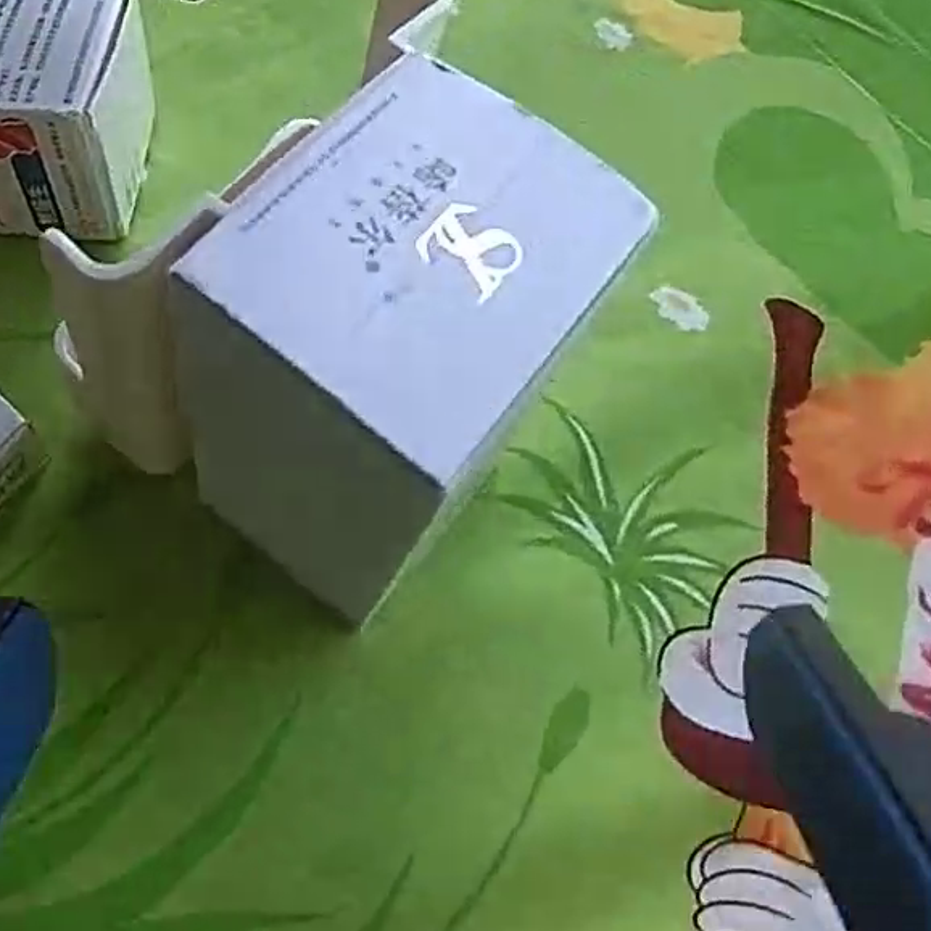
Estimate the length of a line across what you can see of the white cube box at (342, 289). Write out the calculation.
Actual size ≈ 3.5 cm
Endpoints: (234, 207), (514, 421)
Size in pixels = √((514 - 234)² + (421 - 207)²) = 352 px
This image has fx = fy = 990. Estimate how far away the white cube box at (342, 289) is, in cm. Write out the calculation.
Distance = focal length · actual size / size in pixels = 990 · 3.5 / 352 = 9.8 cm
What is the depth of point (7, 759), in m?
0.10
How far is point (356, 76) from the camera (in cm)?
22.1
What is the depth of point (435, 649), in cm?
16.2
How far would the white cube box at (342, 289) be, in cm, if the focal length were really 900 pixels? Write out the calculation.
Distance = focal length · actual size / size in pixels = 900 · 3.5 / 352 = 8.9 cm
